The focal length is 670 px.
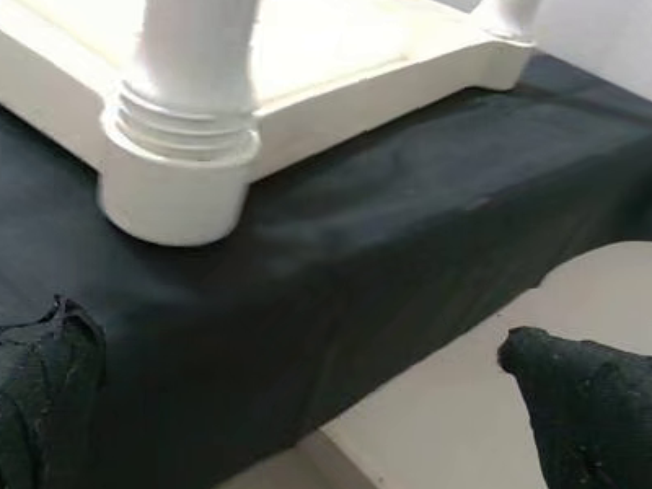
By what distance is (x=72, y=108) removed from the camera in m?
0.245

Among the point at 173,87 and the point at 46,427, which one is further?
the point at 173,87

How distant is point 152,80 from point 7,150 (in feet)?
0.230

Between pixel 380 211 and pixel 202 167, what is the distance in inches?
4.00

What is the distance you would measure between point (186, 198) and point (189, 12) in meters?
0.059

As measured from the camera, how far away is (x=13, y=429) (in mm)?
68

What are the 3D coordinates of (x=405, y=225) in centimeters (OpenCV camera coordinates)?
(3.4, -0.8, 29.1)

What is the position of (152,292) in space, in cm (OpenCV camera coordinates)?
(-5.5, 1.5, 20.4)

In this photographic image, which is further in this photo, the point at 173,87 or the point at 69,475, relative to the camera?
the point at 173,87

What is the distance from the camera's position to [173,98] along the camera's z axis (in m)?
0.214

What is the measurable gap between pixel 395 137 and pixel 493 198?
0.215ft

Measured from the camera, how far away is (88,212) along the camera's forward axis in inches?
8.84

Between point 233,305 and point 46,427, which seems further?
point 233,305

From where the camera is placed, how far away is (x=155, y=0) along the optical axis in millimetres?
205

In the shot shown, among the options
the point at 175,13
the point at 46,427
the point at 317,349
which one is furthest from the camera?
the point at 317,349

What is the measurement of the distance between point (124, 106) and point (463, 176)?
0.634 feet

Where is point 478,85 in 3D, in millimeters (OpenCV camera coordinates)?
(108, -113, 483)

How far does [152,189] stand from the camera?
21.7 centimetres

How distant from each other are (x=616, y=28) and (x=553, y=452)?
567 millimetres

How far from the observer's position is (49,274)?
0.194 m

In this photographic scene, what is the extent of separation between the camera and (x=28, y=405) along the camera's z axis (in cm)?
7.2

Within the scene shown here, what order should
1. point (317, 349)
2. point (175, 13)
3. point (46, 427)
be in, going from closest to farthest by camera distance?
1. point (46, 427)
2. point (175, 13)
3. point (317, 349)

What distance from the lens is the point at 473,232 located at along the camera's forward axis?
33.0 centimetres
